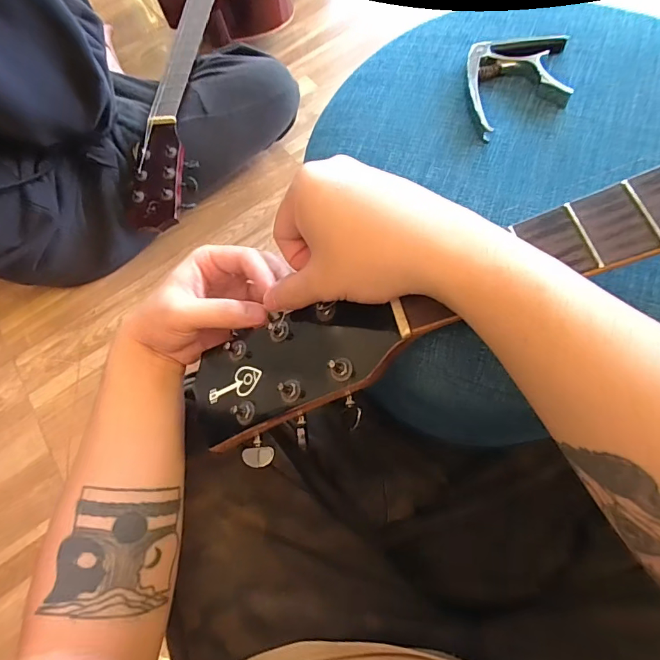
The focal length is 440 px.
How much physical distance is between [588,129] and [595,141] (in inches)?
0.44

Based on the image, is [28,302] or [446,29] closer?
[446,29]

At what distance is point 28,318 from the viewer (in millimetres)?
760

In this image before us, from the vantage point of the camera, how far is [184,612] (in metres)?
0.379

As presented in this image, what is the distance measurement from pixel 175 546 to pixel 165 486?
0.050 meters

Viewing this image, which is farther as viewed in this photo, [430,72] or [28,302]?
[28,302]

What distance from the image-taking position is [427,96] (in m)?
0.336

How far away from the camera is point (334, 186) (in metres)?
0.235

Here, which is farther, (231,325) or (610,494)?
(231,325)

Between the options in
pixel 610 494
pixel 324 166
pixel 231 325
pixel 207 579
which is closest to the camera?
pixel 610 494

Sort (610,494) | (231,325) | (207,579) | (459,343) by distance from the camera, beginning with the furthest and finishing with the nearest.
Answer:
(207,579), (231,325), (459,343), (610,494)

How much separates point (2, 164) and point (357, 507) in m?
0.597

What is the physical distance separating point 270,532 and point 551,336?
29.6 cm

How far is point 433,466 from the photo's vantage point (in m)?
0.469

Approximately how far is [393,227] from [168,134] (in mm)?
553

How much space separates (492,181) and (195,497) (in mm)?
340

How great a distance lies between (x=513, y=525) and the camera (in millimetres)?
405

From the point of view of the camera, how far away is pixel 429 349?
0.287m

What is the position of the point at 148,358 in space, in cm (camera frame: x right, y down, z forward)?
(-14.7, 2.3, 35.9)

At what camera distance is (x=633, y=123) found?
0.303m

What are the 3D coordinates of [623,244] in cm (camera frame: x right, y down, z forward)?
(15.4, -4.5, 23.2)

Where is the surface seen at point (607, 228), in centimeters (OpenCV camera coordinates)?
(14.9, -5.5, 23.9)

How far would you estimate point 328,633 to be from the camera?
0.362m
